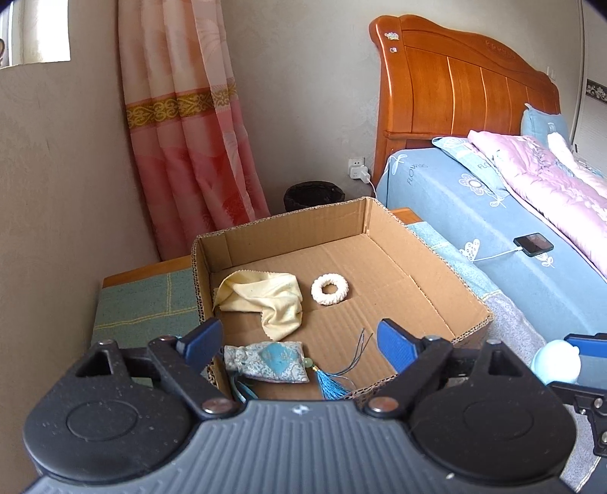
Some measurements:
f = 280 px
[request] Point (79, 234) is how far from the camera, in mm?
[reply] 329 mm
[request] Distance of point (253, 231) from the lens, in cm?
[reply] 36.0 cm
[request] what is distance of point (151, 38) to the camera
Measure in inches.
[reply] 18.1 in
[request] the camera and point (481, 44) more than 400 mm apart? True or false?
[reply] True
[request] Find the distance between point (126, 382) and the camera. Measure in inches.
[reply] 2.4 in
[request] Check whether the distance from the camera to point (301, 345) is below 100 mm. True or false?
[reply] False
